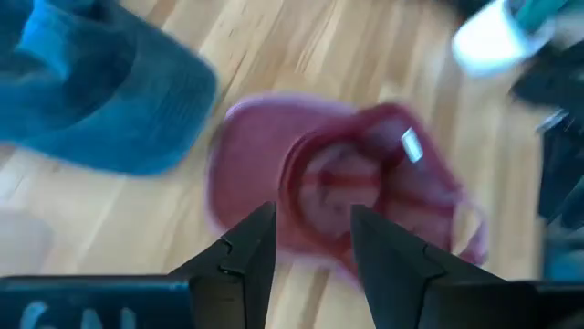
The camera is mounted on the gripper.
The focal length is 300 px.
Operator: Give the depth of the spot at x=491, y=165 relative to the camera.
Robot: 18.2 inches
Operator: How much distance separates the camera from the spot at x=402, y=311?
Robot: 2.8 inches
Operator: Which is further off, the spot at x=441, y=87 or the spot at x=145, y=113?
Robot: the spot at x=441, y=87
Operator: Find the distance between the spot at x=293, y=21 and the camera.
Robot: 15.2 inches
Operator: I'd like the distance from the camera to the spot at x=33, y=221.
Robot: 9.6 inches
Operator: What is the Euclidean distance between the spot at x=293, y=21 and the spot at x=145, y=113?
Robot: 9.2 inches
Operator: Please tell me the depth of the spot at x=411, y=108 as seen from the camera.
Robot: 16.8 inches
